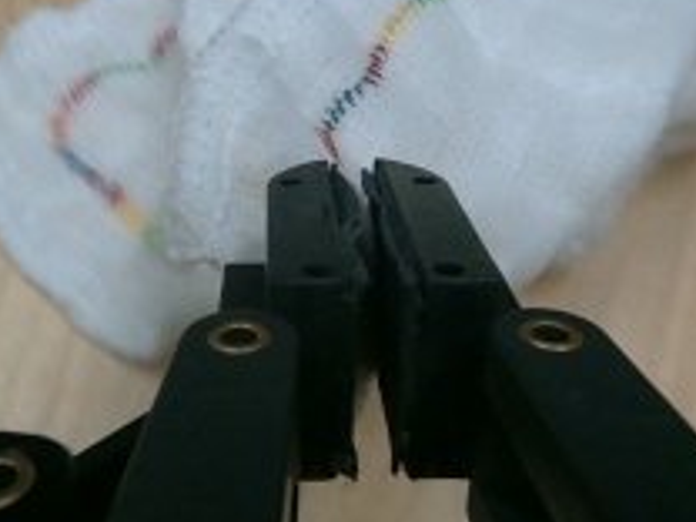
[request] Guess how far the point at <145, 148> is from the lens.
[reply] approx. 17.8 centimetres
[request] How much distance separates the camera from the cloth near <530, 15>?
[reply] approx. 16.7 centimetres
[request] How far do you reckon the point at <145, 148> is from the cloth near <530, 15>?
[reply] approx. 9.7 centimetres
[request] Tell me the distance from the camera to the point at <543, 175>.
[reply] approx. 14.7 centimetres
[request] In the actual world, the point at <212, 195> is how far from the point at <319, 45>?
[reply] approx. 4.1 centimetres
